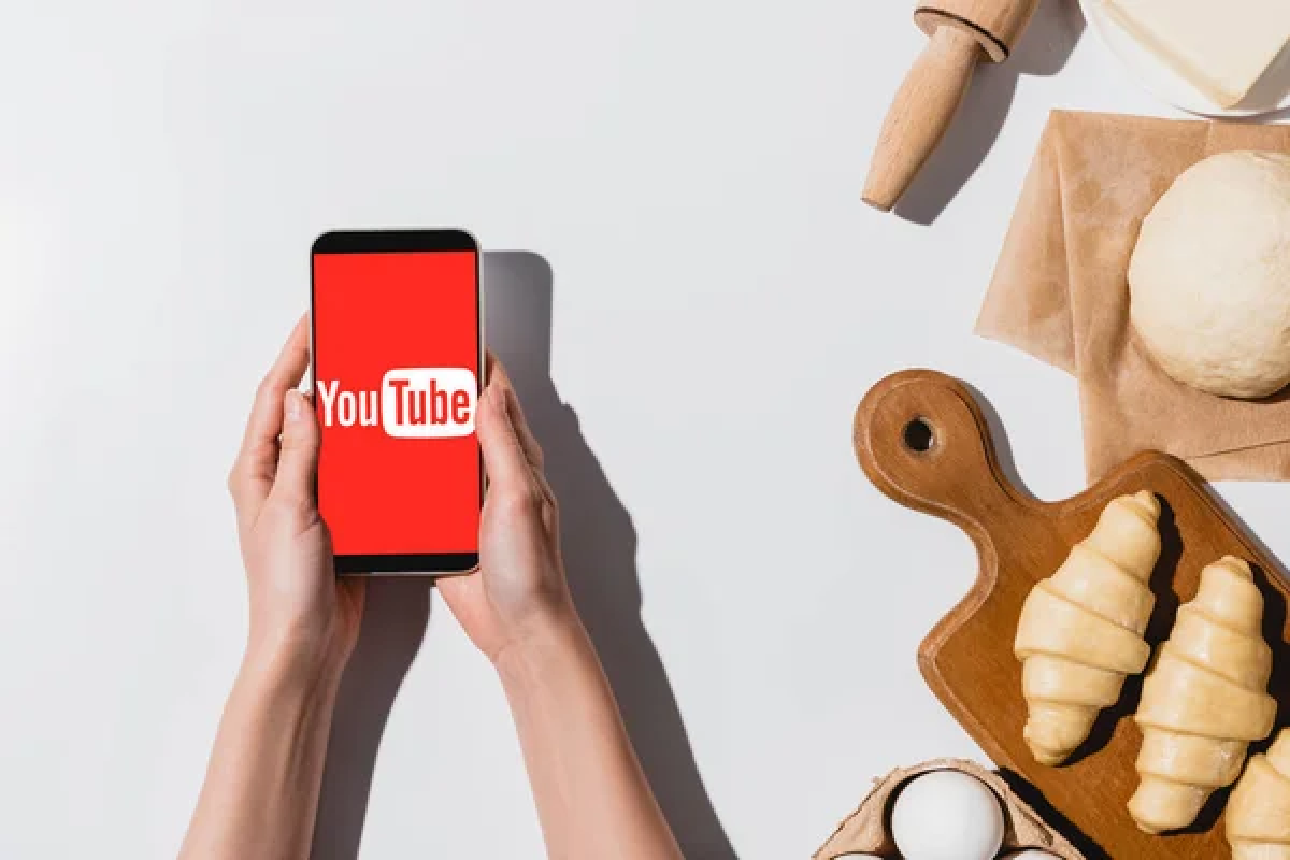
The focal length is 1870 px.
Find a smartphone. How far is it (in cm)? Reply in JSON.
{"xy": [400, 398], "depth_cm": 82.3}
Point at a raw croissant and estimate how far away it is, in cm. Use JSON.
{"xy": [1088, 626], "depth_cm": 80.4}
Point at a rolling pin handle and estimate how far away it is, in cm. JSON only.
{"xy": [921, 112], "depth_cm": 82.3}
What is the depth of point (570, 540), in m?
0.858
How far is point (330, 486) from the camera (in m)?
0.821
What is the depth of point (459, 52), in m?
0.857
